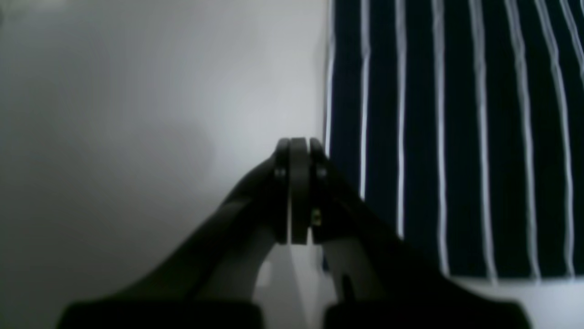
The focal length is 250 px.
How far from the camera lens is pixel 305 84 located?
0.640ft

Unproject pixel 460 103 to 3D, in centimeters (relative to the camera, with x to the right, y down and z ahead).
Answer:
(11.5, -4.5, 17.4)

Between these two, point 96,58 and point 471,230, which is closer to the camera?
point 471,230

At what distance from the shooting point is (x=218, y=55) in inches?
8.44

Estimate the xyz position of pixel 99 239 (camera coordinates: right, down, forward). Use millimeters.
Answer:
(-166, 61, 207)

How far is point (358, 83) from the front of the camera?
0.187m

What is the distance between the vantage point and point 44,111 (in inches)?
9.29

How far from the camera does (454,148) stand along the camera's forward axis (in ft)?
0.557

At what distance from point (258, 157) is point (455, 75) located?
15.6 centimetres

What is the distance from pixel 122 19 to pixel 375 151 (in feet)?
0.873

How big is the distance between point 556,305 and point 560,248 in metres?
0.034

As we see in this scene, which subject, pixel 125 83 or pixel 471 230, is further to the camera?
pixel 125 83

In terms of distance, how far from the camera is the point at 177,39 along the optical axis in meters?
0.224

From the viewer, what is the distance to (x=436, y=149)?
17.1 centimetres

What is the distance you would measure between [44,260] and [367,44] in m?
0.329

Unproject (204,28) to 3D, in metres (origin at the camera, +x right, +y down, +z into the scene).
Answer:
(-0.083, -0.125, 0.221)

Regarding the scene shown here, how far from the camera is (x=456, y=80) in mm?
176

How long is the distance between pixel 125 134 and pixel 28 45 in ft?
0.525

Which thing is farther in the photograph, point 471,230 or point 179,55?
point 179,55

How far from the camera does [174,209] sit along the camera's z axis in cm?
19.8

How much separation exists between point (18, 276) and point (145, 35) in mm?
245
